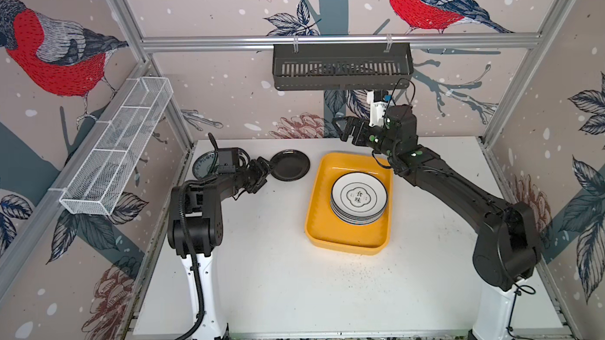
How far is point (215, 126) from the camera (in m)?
1.218
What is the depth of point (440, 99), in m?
1.136
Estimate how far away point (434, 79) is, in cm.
107.5
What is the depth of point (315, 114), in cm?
119.4
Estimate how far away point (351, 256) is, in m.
0.927
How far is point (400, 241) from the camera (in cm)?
96.0
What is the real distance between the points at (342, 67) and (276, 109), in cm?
28.9
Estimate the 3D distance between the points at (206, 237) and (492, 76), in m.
1.015
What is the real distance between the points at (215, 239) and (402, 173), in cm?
40.6
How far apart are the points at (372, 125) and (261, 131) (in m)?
0.592
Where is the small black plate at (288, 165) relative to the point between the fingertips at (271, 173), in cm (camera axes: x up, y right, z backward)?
2.7, 5.4, -4.0
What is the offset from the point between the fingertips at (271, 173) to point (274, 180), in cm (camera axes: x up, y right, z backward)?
-2.7, 1.0, -0.3
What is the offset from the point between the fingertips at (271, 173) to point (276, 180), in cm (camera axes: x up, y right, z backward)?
-2.6, 1.6, -0.3
